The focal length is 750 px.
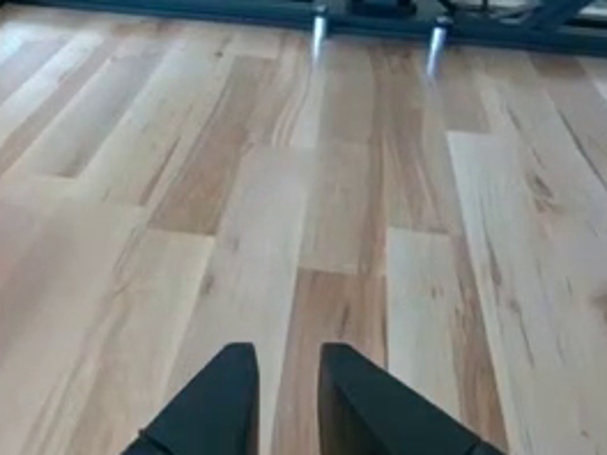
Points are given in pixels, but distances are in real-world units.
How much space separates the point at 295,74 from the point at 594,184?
0.245 m

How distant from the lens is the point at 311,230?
40.3 cm

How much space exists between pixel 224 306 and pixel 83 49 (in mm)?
367

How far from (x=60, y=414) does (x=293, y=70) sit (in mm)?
408

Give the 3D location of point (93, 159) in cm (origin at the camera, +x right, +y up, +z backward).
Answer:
(-13.1, 4.2, -45.1)

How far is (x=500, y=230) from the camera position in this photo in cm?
42.2

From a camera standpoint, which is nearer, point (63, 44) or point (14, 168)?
point (14, 168)

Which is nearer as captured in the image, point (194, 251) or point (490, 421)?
point (490, 421)

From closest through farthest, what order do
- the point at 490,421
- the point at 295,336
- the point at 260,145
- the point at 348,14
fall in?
the point at 490,421 < the point at 295,336 < the point at 260,145 < the point at 348,14

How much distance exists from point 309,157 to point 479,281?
15.1 cm

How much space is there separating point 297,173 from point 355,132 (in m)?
0.077

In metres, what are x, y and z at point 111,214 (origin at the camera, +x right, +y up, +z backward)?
(-0.105, 0.007, -0.397)

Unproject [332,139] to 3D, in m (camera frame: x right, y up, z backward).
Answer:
(0.018, 0.059, -0.508)

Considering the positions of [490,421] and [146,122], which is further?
[146,122]

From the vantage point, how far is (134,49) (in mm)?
628

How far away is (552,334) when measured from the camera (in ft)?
1.141

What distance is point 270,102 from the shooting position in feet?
1.809

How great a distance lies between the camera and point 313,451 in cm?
27.1

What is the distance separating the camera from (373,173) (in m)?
0.469

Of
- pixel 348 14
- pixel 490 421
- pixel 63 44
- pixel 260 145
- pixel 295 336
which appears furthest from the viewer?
pixel 348 14

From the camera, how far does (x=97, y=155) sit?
0.458 metres

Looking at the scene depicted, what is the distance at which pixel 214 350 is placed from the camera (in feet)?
1.026

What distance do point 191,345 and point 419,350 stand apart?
0.098 meters
